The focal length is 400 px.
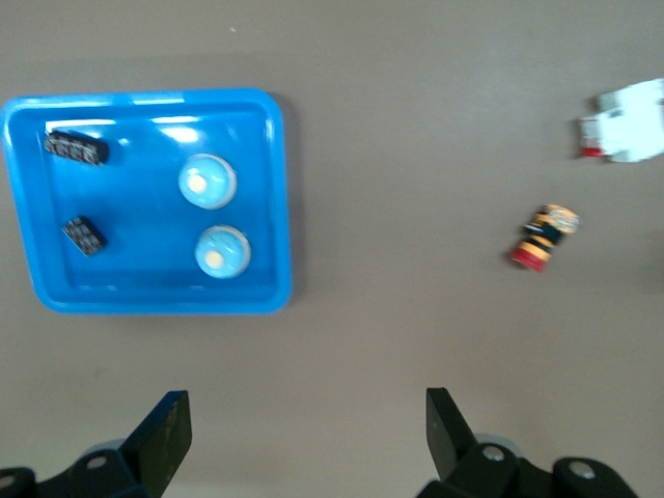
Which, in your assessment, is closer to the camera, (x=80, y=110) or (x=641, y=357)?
(x=80, y=110)

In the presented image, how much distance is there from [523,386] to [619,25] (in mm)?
440

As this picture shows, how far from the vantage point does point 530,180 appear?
47.0 centimetres

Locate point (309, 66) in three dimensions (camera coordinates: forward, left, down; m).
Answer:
(0.455, 0.028, -0.209)

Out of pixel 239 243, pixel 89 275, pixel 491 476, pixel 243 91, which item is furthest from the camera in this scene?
pixel 89 275

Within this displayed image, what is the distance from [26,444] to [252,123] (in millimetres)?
599

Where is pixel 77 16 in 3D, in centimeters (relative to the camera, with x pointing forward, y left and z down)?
(45.6, 29.5, -26.9)

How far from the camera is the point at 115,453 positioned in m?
0.109

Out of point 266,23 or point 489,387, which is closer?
point 266,23

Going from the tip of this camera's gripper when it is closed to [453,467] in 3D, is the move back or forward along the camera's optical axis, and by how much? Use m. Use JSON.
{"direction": "back", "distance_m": 0.054}

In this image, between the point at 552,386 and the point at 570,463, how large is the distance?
0.508 m

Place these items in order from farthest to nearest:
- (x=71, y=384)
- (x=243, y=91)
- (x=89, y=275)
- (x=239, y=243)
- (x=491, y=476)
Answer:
1. (x=71, y=384)
2. (x=89, y=275)
3. (x=239, y=243)
4. (x=243, y=91)
5. (x=491, y=476)

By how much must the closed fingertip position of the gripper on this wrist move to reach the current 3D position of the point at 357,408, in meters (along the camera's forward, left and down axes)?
(0.394, -0.043, 0.160)

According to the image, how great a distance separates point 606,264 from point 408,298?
0.245 metres

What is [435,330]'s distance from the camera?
20.57 inches

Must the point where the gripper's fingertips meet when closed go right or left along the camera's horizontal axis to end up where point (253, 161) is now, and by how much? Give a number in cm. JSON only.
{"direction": "left", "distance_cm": 8.6}

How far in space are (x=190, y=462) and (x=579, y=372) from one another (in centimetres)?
56.6

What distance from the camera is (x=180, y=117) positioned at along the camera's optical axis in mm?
474

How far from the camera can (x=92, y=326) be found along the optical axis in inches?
21.76

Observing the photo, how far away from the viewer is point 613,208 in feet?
1.547

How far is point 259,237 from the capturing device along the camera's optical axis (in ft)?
1.657

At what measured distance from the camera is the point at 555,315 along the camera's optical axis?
50.8 centimetres

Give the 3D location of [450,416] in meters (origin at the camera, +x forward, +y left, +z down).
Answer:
(0.125, -0.037, 0.052)

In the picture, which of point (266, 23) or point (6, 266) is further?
point (6, 266)

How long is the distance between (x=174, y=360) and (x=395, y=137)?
0.419 metres

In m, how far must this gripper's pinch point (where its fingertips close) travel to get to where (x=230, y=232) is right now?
0.351

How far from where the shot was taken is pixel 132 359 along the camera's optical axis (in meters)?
0.562
